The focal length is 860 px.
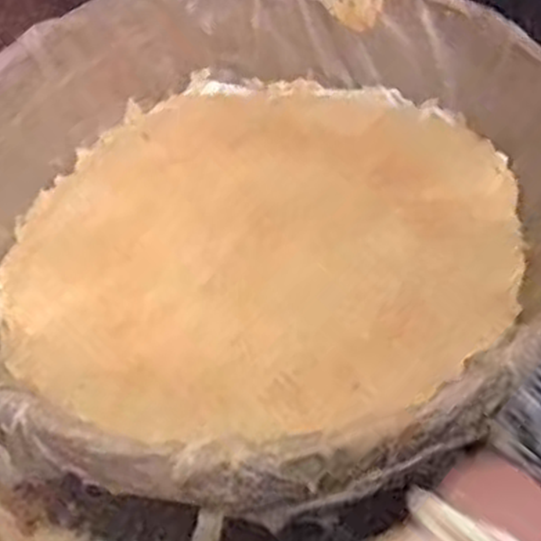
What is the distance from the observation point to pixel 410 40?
117.5 centimetres

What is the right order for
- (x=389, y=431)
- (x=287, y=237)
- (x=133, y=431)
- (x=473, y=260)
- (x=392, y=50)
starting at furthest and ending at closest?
1. (x=392, y=50)
2. (x=287, y=237)
3. (x=473, y=260)
4. (x=133, y=431)
5. (x=389, y=431)

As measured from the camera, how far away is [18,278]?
3.395 feet

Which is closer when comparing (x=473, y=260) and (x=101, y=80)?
(x=473, y=260)

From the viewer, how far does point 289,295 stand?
103.0 cm

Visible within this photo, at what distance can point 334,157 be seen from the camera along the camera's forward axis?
114.7 cm

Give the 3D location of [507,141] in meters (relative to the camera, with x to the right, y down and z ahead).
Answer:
(0.314, -0.170, 1.118)

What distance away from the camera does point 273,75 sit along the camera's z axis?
128.6cm

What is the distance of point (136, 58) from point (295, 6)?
0.810 ft

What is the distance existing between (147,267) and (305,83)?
410mm

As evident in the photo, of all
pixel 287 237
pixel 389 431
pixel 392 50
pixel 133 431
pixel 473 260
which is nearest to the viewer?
pixel 389 431

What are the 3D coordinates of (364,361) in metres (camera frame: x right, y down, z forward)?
(0.101, 0.093, 0.943)

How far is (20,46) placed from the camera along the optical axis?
1.083 meters

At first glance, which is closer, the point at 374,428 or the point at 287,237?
the point at 374,428

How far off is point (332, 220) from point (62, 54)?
430mm

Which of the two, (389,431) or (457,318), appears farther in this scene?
(457,318)

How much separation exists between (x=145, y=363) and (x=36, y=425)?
21.8cm

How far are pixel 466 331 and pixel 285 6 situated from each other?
576 mm

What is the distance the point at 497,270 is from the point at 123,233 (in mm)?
458

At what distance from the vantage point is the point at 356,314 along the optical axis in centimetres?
99.1

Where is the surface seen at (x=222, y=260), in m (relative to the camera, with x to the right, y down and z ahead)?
(-0.059, -0.015, 1.067)

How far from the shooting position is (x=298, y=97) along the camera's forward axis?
1.217m

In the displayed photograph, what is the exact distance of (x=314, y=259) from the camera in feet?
3.473
